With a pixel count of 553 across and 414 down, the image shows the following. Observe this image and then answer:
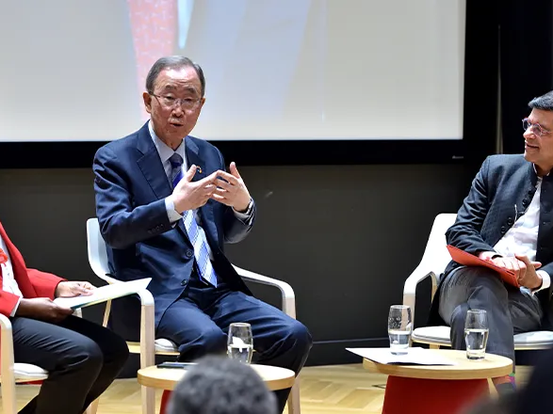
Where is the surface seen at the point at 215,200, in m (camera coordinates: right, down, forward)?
(-0.22, -0.02, 6.68)

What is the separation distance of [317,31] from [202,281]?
3.16 metres

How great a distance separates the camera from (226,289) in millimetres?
6568

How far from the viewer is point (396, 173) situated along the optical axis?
989cm

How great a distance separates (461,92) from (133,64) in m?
2.00

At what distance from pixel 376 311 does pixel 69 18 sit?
8.15 ft

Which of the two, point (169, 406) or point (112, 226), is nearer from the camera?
point (169, 406)

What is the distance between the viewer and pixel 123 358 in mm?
5970

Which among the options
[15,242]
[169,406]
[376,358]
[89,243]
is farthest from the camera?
[15,242]

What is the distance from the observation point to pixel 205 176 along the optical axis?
22.0 feet

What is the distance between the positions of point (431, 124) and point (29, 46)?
7.87 ft

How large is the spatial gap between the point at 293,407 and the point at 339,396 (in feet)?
6.53

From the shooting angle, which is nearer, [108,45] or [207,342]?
[207,342]

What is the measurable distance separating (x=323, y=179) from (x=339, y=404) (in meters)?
1.84

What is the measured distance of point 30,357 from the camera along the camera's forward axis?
212 inches

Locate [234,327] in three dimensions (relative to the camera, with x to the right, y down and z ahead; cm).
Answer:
(-12, 33, 514)

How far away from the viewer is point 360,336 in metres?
9.91

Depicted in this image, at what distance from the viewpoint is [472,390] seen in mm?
5576

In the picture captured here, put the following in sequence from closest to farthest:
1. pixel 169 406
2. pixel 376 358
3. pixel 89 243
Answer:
pixel 169 406
pixel 376 358
pixel 89 243

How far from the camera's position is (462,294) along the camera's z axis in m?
6.73

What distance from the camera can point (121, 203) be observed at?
6.25m

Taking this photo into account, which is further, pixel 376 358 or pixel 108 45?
pixel 108 45

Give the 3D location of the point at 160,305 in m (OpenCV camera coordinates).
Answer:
(-0.38, 0.32, 6.17)
